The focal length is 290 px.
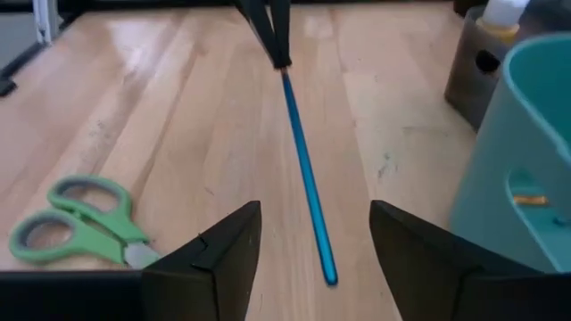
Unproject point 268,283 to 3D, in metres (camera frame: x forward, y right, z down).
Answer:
(0.187, -0.011, 0.079)

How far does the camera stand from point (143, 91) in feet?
1.08

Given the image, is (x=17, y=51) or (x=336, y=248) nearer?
(x=336, y=248)

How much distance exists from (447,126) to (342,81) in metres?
0.12

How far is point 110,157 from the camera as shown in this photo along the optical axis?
0.868ft

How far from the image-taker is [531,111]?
11.1cm

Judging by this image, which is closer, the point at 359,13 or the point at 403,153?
the point at 403,153

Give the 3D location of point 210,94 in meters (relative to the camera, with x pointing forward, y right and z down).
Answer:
(0.323, -0.085, -0.076)

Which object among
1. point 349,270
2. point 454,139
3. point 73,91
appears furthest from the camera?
point 73,91

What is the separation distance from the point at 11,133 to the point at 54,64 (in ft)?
0.44

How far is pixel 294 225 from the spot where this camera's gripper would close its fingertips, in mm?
109

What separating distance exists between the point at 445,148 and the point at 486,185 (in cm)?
12.2

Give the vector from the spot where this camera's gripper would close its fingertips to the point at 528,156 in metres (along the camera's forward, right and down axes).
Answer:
(0.005, 0.086, -0.021)

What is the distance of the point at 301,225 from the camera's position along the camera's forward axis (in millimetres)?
214

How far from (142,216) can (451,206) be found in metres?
0.23

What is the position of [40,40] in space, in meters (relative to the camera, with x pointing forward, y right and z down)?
(0.415, -0.356, -0.177)

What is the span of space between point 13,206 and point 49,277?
0.28m

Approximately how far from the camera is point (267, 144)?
0.27m

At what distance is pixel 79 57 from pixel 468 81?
1.539ft

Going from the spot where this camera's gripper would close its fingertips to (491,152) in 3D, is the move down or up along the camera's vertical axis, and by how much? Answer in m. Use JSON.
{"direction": "up", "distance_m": 0.024}

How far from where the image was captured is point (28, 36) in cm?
42.7

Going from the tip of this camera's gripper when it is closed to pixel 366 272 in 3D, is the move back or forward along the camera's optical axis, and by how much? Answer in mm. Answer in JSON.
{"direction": "forward", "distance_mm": 80}

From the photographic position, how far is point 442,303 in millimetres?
65

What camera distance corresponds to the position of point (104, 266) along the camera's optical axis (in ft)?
0.65

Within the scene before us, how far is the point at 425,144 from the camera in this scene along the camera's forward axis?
26.3cm

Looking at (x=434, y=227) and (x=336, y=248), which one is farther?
(x=336, y=248)

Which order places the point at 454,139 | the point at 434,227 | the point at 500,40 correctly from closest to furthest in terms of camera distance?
the point at 434,227 → the point at 500,40 → the point at 454,139
